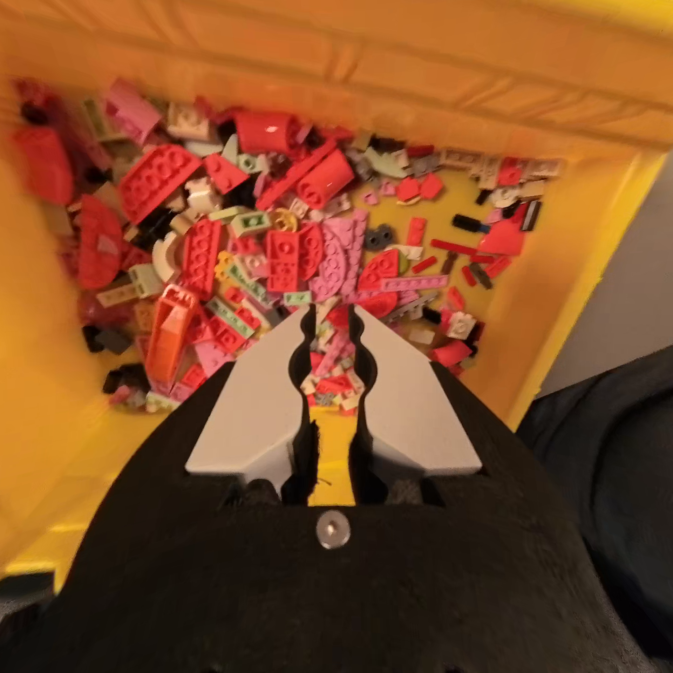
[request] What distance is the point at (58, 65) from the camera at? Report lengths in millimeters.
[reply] 101
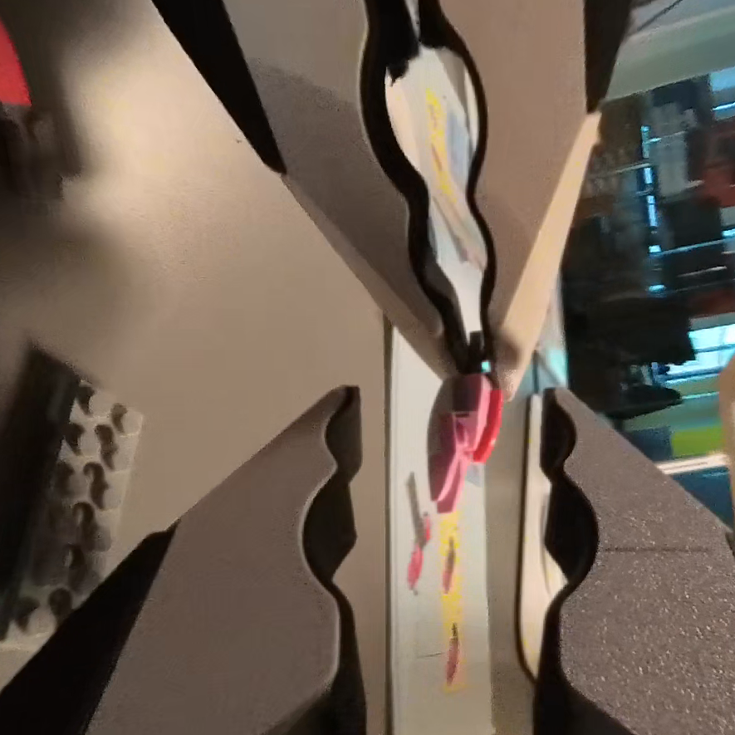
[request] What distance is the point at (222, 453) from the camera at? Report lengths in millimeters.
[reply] 178
